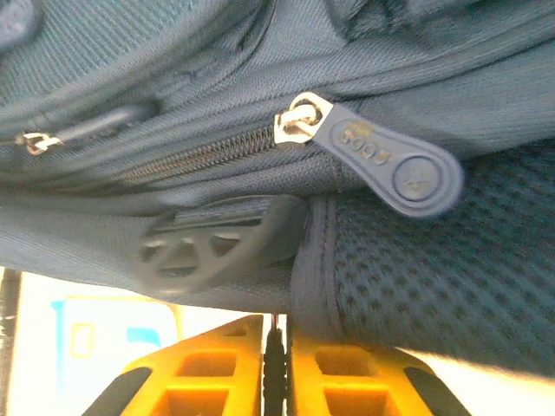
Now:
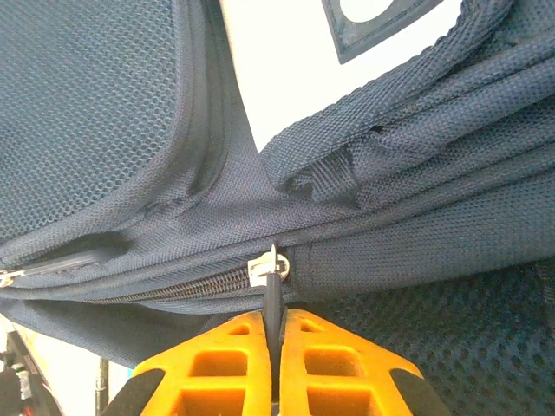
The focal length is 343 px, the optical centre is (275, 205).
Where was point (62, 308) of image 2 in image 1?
[71, 213]
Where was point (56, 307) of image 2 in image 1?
[59, 208]
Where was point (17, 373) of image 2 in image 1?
out of view
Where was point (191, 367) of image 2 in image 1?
on the gripper
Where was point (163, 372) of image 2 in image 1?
on the gripper
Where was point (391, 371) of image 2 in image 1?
on the gripper
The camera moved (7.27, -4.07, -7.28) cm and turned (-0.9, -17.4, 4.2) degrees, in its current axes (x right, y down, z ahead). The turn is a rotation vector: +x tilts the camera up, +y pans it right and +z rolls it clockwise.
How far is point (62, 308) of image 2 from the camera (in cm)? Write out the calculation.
Match in image 1: (71, 213)
Lens distortion: small
Corrected for the turn = (71, 213) rotated by (0.9, 17.4, -4.2) degrees = (194, 217)
Parallax in x = 194 - 62 = 132 px
Pixels from centre = 194 - 275 = -81 px
Depth = (focal length * move right - pixels from centre * move ahead) / parallax = (343 * 7.27 - (-81) * (-7.28)) / 132 = (2493.61 - 589.68) / 132 = 1903.93 / 132 = 14.4 cm
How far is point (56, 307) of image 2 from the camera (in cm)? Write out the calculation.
Match in image 1: (59, 208)
Lens distortion: small
Corrected for the turn = (59, 208) rotated by (0.9, 17.4, -4.2) degrees = (185, 213)
Parallax in x = 185 - 56 = 129 px
Pixels from centre = 185 - 275 = -90 px
Depth = (focal length * move right - pixels from centre * move ahead) / parallax = (343 * 7.27 - (-90) * (-7.28)) / 129 = (2493.61 - 655.2) / 129 = 1838.41 / 129 = 14.3 cm
